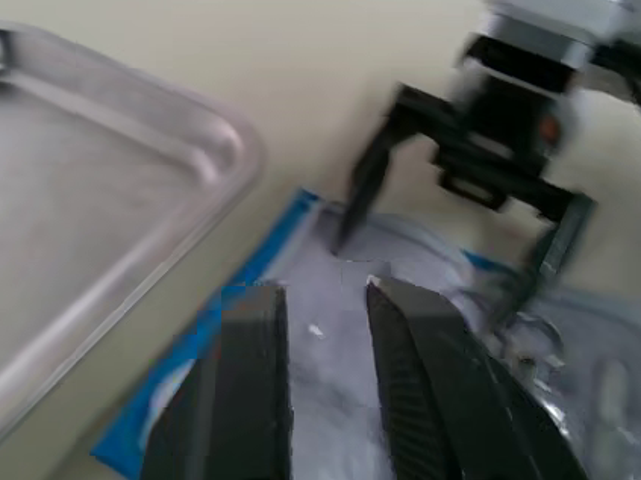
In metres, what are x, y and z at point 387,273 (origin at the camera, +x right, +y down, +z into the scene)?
(0.028, 0.014, 0.260)

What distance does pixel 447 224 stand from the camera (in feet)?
0.99

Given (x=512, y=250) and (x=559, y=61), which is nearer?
(x=559, y=61)

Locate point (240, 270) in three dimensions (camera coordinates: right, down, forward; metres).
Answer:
(-0.034, 0.013, 0.247)

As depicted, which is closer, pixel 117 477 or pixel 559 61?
pixel 117 477

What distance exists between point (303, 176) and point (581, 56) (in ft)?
0.45

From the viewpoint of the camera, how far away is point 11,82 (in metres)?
0.34

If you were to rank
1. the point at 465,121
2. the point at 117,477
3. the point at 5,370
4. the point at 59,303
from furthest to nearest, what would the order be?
the point at 465,121 → the point at 59,303 → the point at 5,370 → the point at 117,477

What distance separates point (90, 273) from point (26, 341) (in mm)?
40

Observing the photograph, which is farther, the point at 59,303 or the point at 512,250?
the point at 512,250

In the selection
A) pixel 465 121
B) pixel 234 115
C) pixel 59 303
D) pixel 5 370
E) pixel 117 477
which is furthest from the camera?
pixel 234 115

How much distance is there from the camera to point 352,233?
0.892 feet

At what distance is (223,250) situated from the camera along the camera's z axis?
260mm

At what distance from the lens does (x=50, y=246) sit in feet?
0.81

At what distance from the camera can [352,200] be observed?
27.1cm

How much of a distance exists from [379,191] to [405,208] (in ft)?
0.09

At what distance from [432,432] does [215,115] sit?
26.6cm

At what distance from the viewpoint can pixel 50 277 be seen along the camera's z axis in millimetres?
234

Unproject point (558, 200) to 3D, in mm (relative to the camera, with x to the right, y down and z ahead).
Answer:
(109, -18, 283)

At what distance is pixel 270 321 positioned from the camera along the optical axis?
75 mm

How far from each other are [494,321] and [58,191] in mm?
206

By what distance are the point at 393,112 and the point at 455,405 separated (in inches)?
9.05

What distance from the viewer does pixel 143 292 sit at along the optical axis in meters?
0.23
